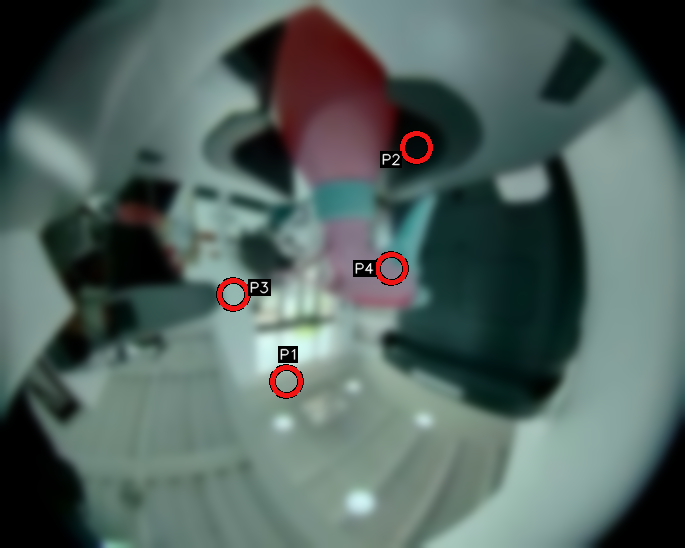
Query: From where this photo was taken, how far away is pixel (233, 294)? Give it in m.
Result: 4.06 metres
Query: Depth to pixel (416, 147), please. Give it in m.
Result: 0.05 metres
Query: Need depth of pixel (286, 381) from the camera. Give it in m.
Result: 4.83 metres
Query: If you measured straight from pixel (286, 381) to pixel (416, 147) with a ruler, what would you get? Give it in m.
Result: 6.38 metres
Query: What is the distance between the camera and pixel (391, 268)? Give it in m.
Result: 0.09 metres
